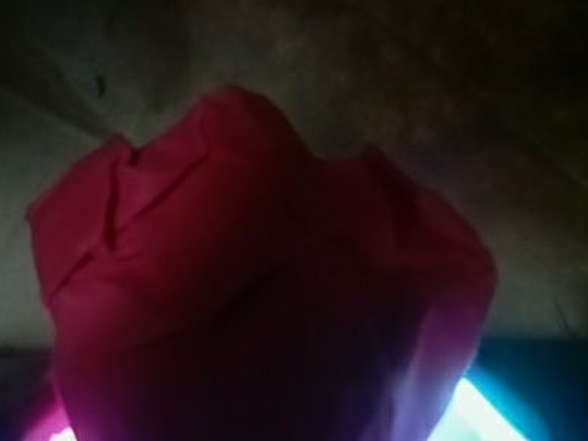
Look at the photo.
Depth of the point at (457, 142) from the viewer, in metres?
Around 0.059m.

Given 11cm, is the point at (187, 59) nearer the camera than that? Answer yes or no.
Yes.

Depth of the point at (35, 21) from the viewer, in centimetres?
Around 5.1cm.

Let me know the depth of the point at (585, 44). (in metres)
Around 0.056m.

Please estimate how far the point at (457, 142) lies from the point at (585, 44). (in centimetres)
Around 1.8cm.

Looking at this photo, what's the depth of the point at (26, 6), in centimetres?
Around 5.0cm.

